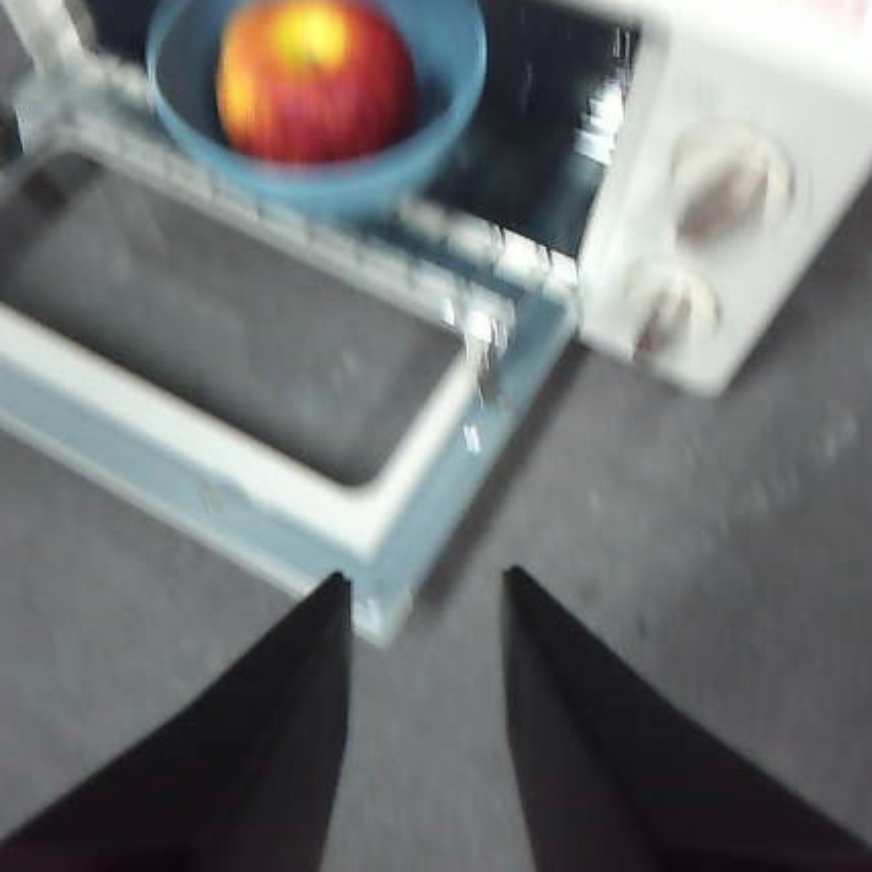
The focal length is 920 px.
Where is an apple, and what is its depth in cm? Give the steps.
Pixel: (314, 66)
Edge pixels: (217, 84), (412, 66)
Apparent size = sqrt((412 - 217)^2 + (84 - 66)^2) = 196 px
Physical size: about 7.4 cm
Depth = focal length * physical size / apparent size = 920 * 7.4 / 196 = 34.7 cm
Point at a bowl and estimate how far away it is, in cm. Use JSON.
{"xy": [432, 7], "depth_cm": 31.7}
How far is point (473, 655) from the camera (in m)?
0.36
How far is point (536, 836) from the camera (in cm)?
10.3
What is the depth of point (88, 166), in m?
0.47
